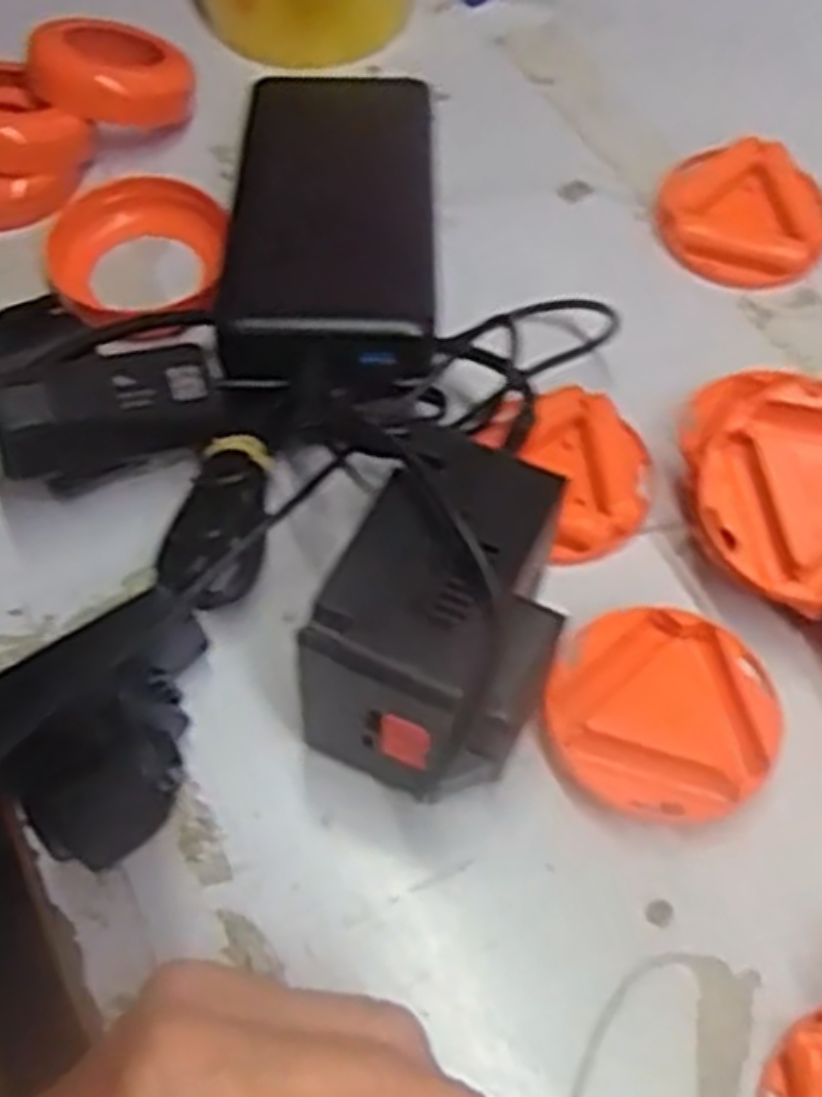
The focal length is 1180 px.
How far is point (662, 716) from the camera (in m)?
0.335
